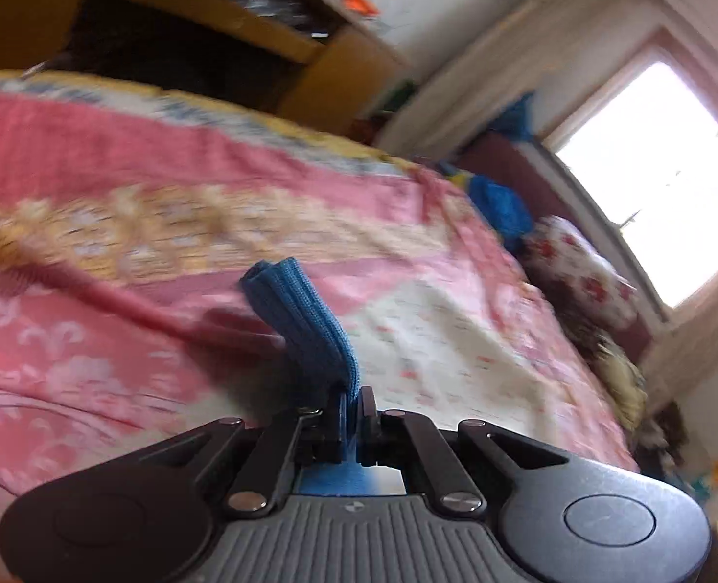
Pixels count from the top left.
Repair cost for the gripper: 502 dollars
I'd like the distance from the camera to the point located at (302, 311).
about 148 millimetres
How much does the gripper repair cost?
502 dollars
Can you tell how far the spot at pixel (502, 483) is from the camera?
about 65 millimetres
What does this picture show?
A dark two-jaw gripper is at a piece of blue ribbed fabric, with patterned pink and cream cloth spread out behind it.
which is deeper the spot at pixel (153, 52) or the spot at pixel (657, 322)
the spot at pixel (657, 322)
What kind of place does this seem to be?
It looks like a room in a home, possibly a bedroom, with patterned fabric covering a wide surface.
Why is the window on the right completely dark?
The window isn't dark; bright white light is coming through it.
